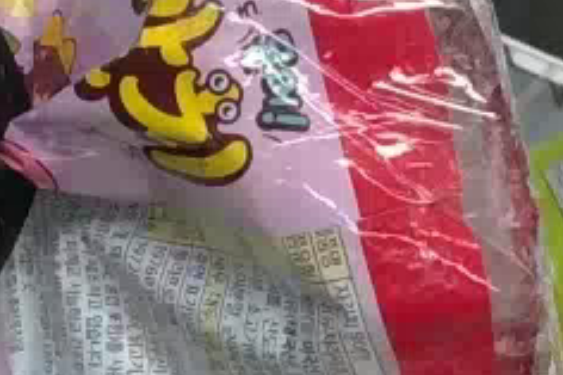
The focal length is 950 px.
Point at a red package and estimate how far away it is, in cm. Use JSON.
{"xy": [282, 335], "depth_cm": 16.4}
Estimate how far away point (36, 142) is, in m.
0.166
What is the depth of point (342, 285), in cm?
15.5
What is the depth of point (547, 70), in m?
2.814
